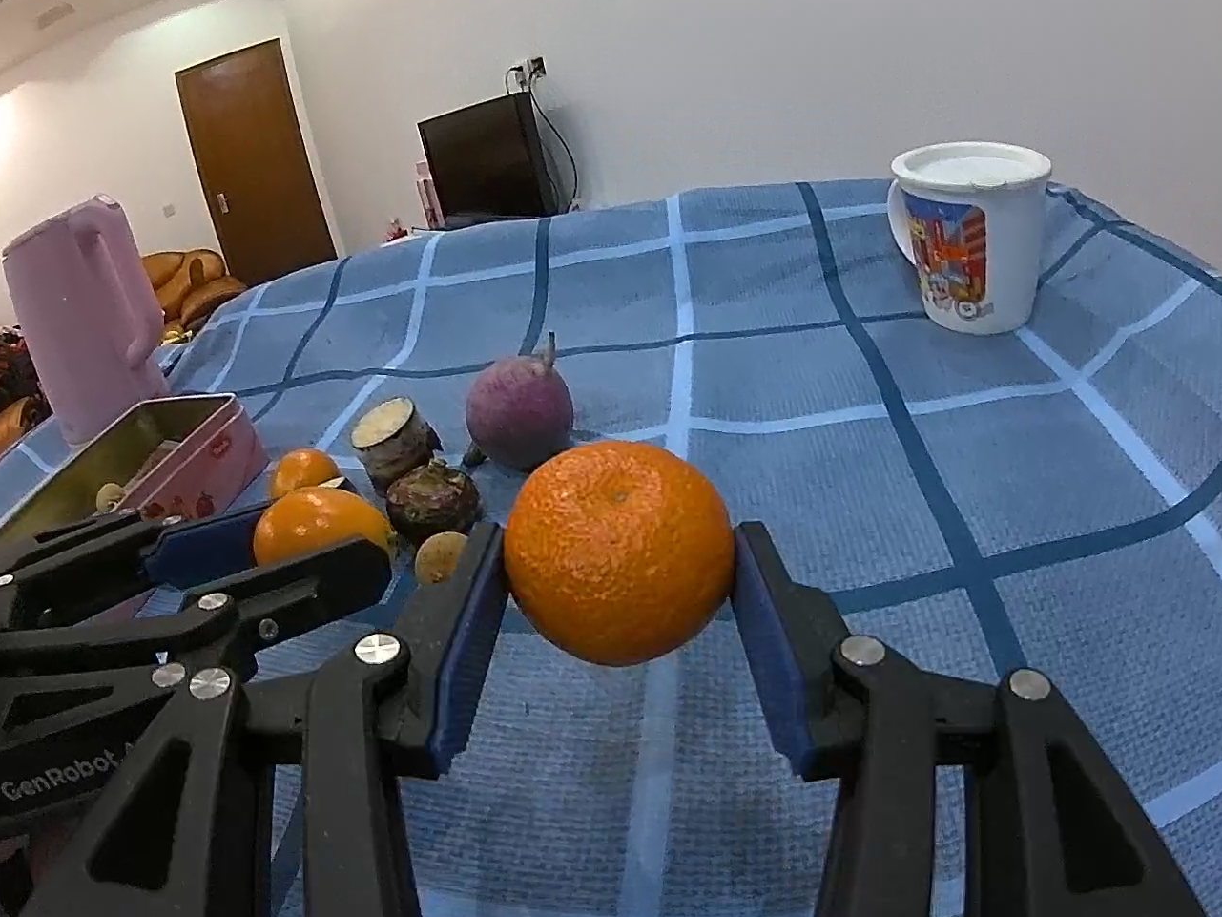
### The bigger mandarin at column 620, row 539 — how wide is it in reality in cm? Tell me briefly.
The bigger mandarin at column 620, row 539 measures 4.3 centimeters across.

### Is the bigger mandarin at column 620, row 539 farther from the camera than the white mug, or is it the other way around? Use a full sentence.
Given the bigger mandarin at column 620, row 539 and the white mug, the farther one from the lens is the white mug.

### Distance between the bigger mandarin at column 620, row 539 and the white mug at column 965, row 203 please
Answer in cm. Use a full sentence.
From the bigger mandarin at column 620, row 539 to the white mug at column 965, row 203 it is 26.4 centimeters.

